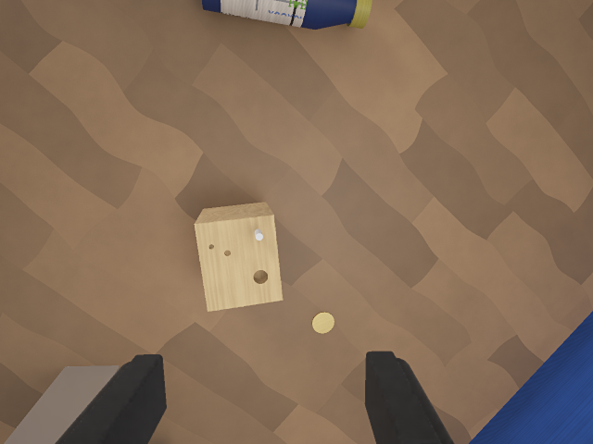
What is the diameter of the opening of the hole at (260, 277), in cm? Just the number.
1.2

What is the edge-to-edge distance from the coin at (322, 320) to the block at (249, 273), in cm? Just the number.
7.1

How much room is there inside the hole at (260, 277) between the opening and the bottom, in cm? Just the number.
1.2

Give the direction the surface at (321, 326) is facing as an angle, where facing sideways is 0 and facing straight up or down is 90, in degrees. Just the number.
90

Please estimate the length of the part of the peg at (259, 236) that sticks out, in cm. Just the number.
1.5

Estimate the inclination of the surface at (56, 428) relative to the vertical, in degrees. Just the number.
0

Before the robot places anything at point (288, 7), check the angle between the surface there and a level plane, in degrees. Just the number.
46

